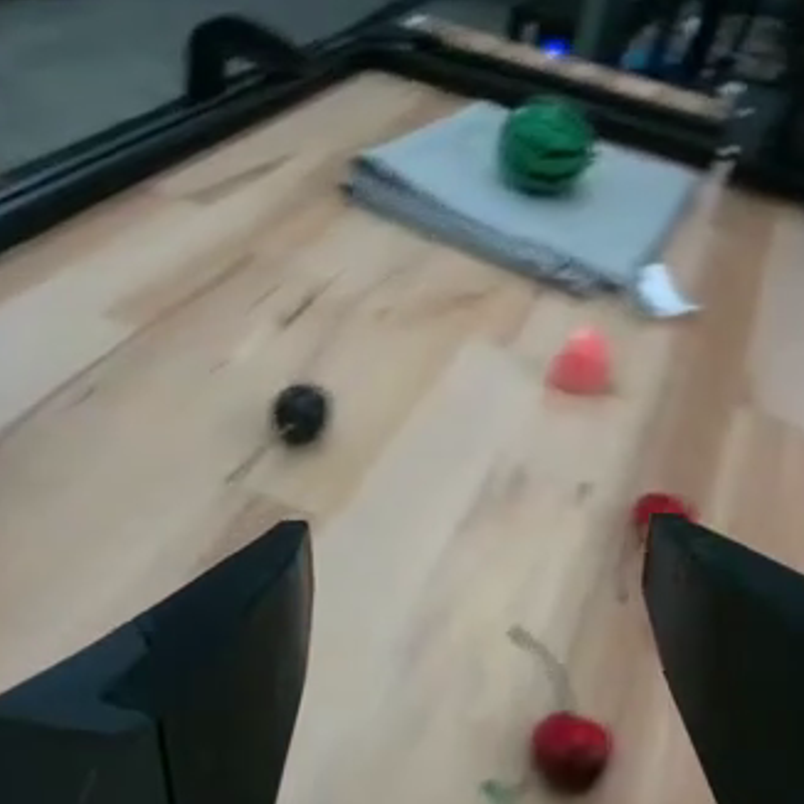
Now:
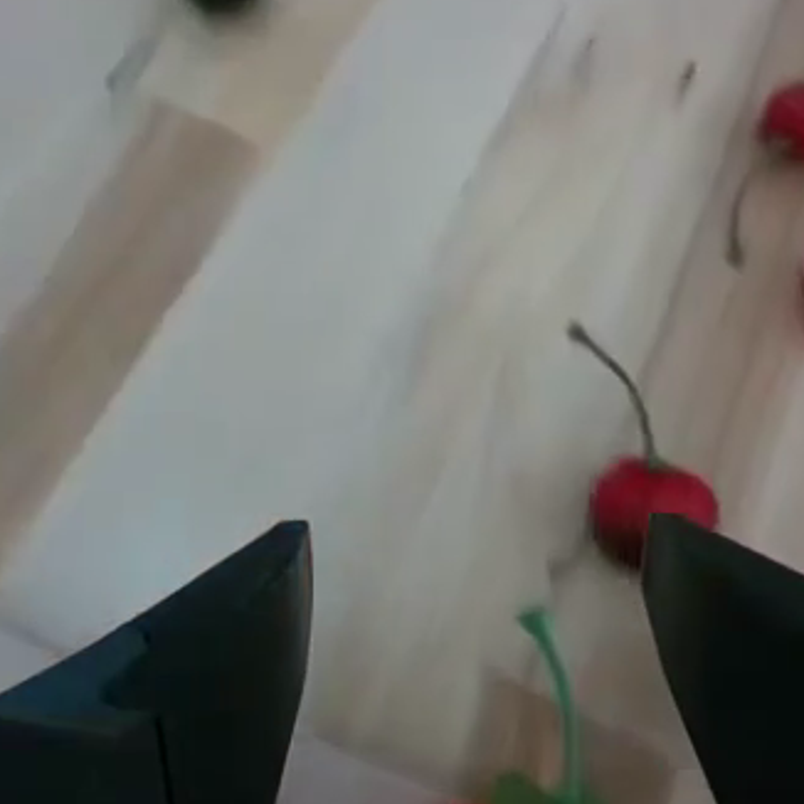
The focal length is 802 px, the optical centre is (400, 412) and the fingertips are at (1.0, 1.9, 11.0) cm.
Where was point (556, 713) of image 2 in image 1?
out of view
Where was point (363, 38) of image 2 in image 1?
[382, 462]
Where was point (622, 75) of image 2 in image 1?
[540, 489]
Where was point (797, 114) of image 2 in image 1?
[652, 510]
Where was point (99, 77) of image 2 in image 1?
[221, 476]
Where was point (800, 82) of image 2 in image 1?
[655, 492]
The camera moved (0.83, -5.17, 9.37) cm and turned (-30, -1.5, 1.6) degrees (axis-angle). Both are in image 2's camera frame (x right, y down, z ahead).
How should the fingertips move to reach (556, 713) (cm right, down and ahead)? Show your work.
In image 1: out of view, so can't triangulate
Estimated depth ≈ 15.1 cm
Right of the camera = (x − centre x) × depth ÷ focal length = (556 − 400) × 15.1 ÷ 802 = 2.9 cm
Down from the camera = (y − centre y) × depth ÷ focal length = (713 − 412) × 15.1 ÷ 802 = 5.7 cm
Offset = (right, down, depth) − fingertips = (2.9, 5.7, 15.1) − (1.0, 1.9, 11.0) = (1.9, 3.8, 4.1) cm
Between the fingers? no
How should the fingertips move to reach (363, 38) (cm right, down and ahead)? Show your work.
In image 1: (382, 462)
Lens distortion: small
Corrected for the turn = (382, 462) rotated by (30, 1.5, -1.6) degrees = (398, 14)
Disparity in x = 398 − 363 = 35 px
Pixels from centre = 398 − 400 = -2 px
Depth = (focal length × move right − pixels from centre × move ahead) ÷ disparity = (802 × 0.83 − (-2) × 9.37) ÷ 35 = (665.66 − (-18.74)) ÷ 35 = 684.4 ÷ 35 = 19.6 cm
Right of the camera = (x − centre x) × depth ÷ focal length = (363 − 400) × 19.6 ÷ 802 = -0.9 cm
Down from the camera = (y − centre y) × depth ÷ focal length = (38 − 412) × 19.6 ÷ 802 = -9.1 cm
Offset = (right, down, depth) − fingertips = (-0.9, -9.1, 19.6) − (1.0, 1.9, 11.0) = (-1.9, -11.0, 8.6) cm
Between the fingers? no
